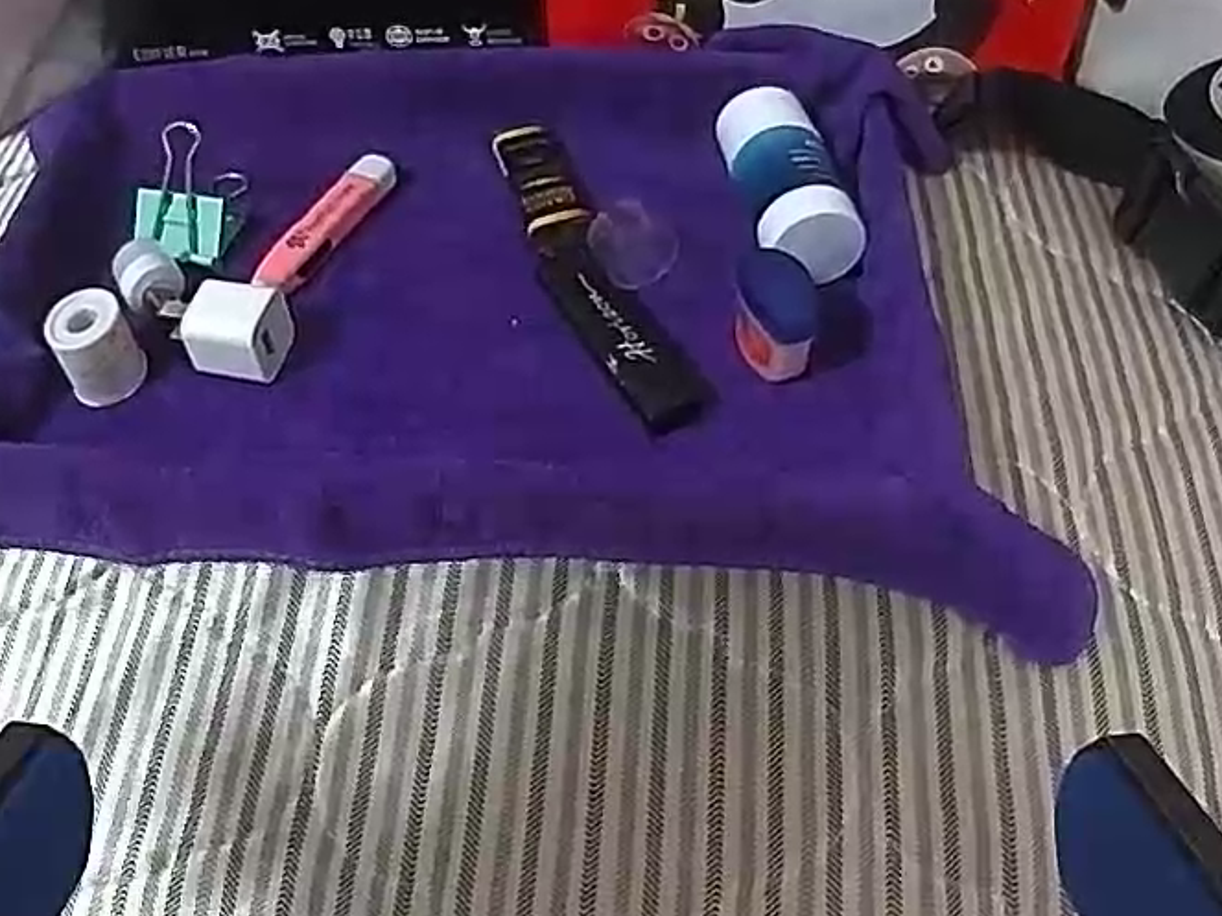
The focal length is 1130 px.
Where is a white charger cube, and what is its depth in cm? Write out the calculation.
Location: (240, 327)
Opposite edges: (182, 321), (293, 338)
Apparent span = √((293 − 182)² + (338 − 321)²) = 112 px
Actual span ≈ 3.9 cm
Distance from the camera = focal length × actual span / apparent span = 1130 × 3.9 / 112 = 39.3 cm
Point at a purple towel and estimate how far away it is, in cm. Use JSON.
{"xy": [435, 410], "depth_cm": 36.8}
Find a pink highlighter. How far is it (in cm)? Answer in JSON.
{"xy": [373, 176], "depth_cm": 42.8}
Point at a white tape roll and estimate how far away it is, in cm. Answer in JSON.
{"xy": [87, 334], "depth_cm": 35.8}
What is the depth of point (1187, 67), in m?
0.392
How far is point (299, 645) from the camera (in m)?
0.321
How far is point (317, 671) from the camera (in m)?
0.315
